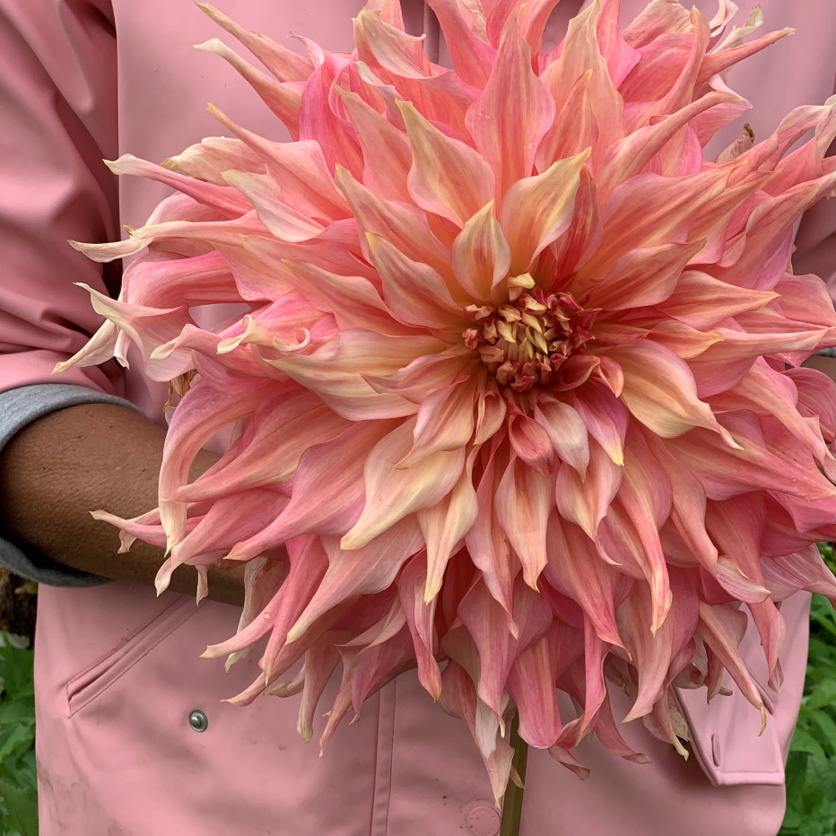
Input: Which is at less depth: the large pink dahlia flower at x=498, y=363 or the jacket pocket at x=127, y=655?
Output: The large pink dahlia flower.
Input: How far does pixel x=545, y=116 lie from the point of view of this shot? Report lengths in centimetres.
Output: Approximately 53.7 centimetres.
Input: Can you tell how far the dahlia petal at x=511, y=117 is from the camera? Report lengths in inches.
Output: Approximately 21.1 inches.
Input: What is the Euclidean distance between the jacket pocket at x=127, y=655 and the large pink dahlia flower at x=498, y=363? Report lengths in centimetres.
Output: Approximately 29.0 centimetres.
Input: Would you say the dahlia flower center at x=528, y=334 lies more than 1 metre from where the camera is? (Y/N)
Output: N.
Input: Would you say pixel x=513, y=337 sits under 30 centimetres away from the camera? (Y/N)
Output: N.
